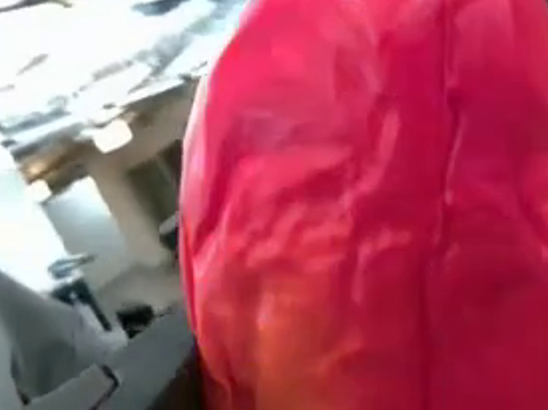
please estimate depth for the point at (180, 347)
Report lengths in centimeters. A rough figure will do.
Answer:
8 centimeters.
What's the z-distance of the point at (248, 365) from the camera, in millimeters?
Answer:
75 millimeters.
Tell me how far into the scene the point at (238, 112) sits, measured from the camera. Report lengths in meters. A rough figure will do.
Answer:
0.07 meters.
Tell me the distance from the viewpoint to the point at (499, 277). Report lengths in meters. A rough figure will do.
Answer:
0.07 meters.
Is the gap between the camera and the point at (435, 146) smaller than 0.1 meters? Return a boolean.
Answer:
True
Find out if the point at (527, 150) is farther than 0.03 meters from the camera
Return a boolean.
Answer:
True
